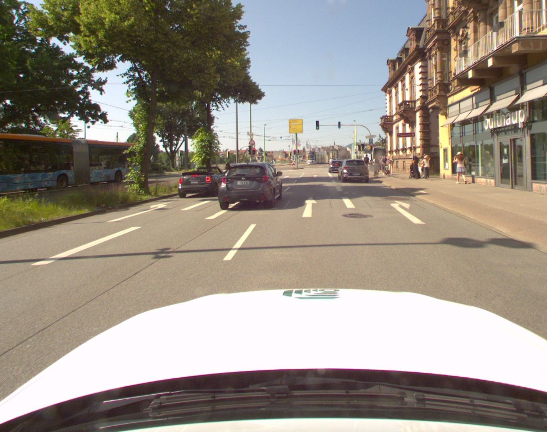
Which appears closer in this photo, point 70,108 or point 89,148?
point 89,148

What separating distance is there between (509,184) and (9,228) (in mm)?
17292

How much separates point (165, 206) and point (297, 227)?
686 centimetres

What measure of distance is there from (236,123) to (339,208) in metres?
25.5

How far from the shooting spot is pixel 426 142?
2678 cm

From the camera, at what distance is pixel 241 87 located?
78.5ft

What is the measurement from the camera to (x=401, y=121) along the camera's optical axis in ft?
110

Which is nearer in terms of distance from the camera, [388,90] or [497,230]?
[497,230]

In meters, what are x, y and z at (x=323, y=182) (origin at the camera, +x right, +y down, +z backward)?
(3.25, -2.13, -22.20)

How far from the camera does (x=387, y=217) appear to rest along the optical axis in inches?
342

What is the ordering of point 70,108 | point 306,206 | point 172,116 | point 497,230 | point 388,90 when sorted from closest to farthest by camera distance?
point 497,230 → point 306,206 → point 388,90 → point 70,108 → point 172,116

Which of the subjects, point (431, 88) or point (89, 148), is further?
point (89, 148)

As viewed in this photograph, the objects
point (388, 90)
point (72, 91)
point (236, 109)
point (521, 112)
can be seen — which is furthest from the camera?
point (72, 91)

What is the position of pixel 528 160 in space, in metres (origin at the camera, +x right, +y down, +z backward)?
(10.04, -2.09, -12.67)

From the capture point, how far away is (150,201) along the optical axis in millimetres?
15457

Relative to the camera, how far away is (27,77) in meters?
37.8

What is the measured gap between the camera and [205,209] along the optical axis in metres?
11.5

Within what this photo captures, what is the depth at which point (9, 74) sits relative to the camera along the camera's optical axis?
21597 millimetres

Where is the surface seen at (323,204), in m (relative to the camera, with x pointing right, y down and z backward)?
(1.67, -0.38, -11.41)

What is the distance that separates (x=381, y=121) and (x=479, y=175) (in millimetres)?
24395

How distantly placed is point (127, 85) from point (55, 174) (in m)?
9.76

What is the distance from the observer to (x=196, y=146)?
26.4 m

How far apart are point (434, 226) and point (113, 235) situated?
22.9 ft
